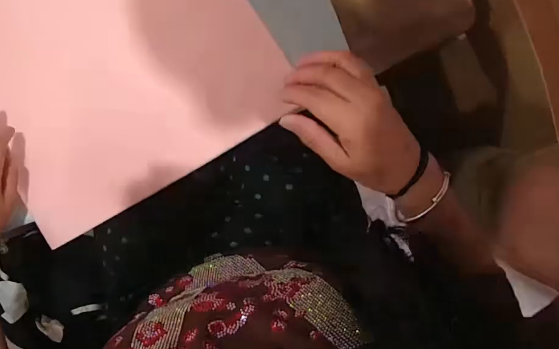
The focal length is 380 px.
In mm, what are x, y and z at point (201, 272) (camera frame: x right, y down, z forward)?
(-73, 99, 361)

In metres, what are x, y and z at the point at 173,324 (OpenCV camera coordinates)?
(-0.074, 0.118, 0.266)

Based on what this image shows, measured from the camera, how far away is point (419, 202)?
1.046ft

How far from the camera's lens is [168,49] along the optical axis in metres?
0.369

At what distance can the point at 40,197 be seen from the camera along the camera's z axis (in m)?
0.361

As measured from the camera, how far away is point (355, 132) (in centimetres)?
28.1

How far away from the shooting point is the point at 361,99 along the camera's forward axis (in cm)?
28.5

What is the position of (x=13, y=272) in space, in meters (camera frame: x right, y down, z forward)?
(-0.489, 0.213, 0.572)

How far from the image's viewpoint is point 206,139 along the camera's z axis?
0.387 meters

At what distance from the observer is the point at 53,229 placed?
0.369m

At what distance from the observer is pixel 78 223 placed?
14.71 inches

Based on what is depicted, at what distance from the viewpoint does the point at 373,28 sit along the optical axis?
397 millimetres
